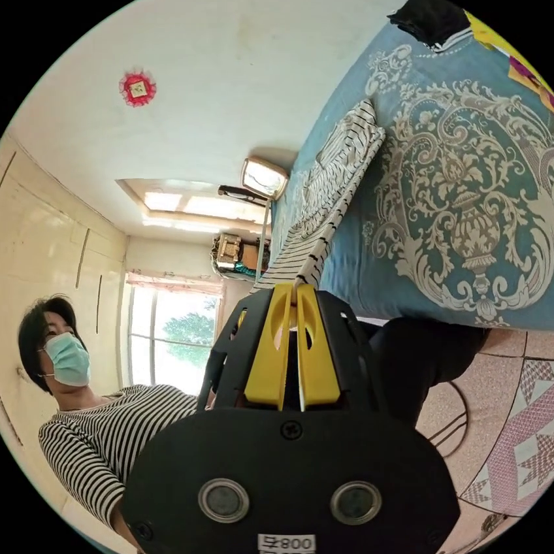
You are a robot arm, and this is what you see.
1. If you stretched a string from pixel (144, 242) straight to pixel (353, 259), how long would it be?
4.67 metres
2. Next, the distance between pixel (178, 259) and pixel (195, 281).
0.63 metres
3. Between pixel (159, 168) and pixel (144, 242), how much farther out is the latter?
2.19 metres
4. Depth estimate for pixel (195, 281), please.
3.77 metres
